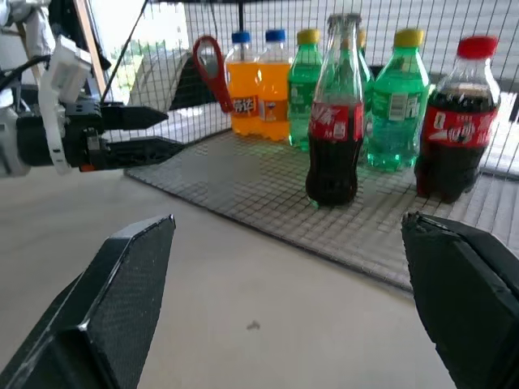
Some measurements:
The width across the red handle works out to 2.8 cm.
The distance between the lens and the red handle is 39.4 cm.
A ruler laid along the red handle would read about 9.3 cm.
